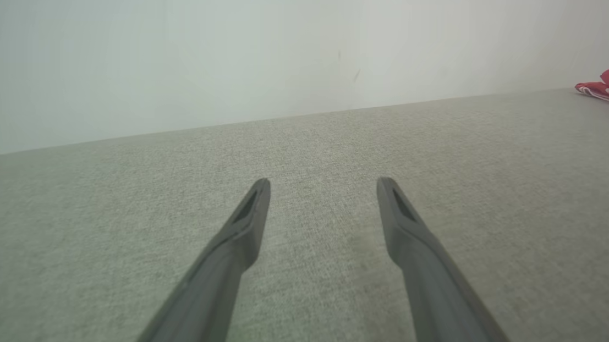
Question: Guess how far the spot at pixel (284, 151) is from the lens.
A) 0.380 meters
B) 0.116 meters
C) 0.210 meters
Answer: C

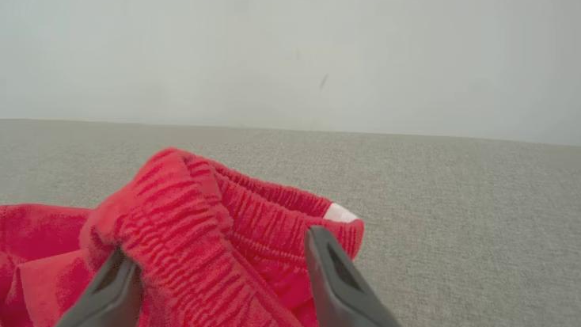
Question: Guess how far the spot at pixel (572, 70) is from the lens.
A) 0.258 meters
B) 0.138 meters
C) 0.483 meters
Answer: C

